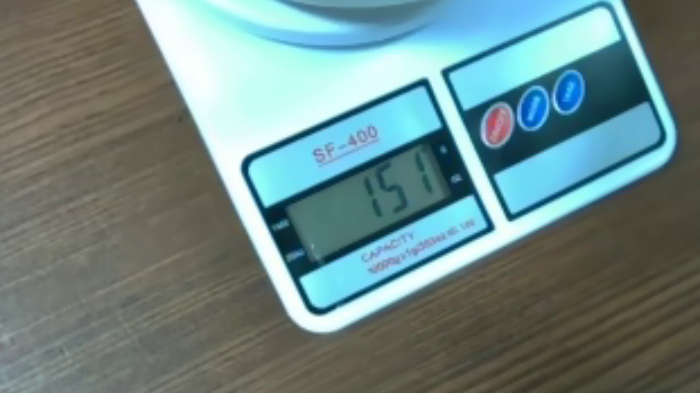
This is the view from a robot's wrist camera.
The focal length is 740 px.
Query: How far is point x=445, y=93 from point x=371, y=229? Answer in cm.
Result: 5
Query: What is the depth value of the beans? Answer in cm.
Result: beans not visible
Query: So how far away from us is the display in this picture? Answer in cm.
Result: 24
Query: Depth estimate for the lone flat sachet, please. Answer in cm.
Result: not in frame
